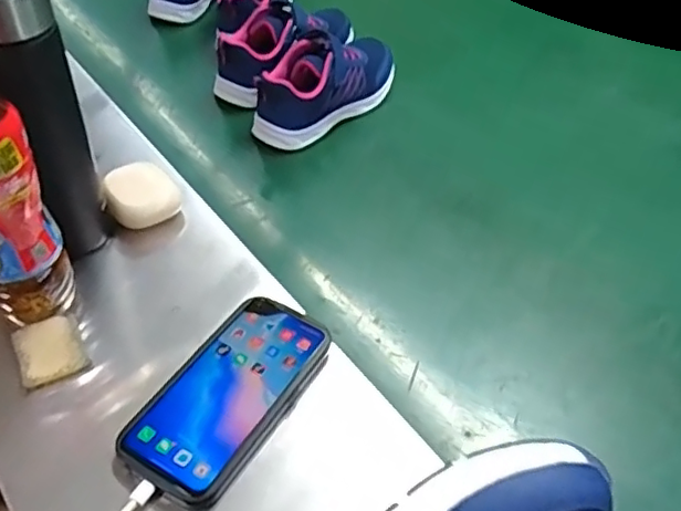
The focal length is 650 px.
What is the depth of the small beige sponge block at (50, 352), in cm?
48.5
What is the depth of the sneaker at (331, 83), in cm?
73.6
